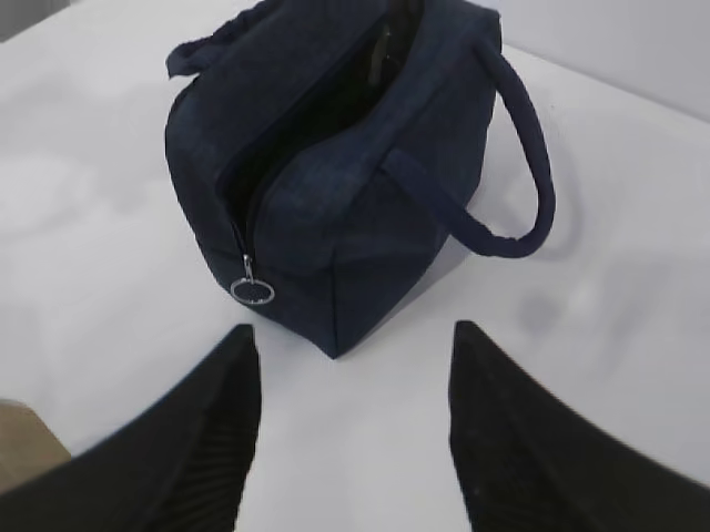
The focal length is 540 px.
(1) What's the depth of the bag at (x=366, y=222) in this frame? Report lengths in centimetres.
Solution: Its depth is about 30.1cm.
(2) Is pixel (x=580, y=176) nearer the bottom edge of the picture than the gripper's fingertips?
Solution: No.
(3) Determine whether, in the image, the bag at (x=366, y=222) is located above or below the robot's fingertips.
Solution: The bag at (x=366, y=222) appears above the robot's fingertips in the image.
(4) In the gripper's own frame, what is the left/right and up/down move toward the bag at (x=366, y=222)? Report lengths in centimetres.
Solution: You'd move 1.1cm right and 3.9cm down.
